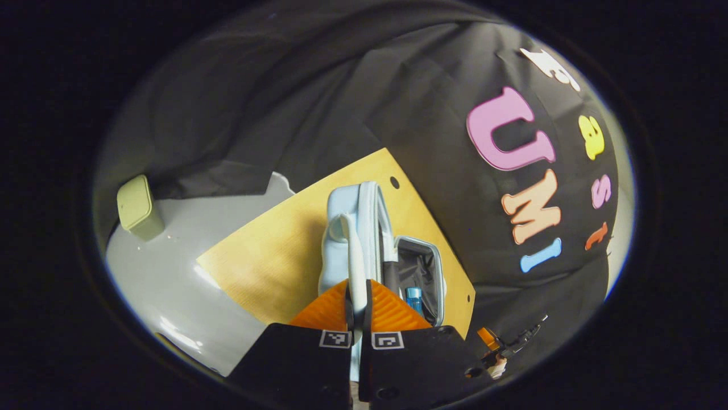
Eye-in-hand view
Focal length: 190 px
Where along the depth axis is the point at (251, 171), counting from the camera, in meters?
around 0.810 m
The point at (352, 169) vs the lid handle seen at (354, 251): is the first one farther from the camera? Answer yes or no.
yes
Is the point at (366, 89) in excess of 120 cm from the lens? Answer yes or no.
no
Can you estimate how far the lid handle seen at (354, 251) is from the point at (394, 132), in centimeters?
around 66.8 cm
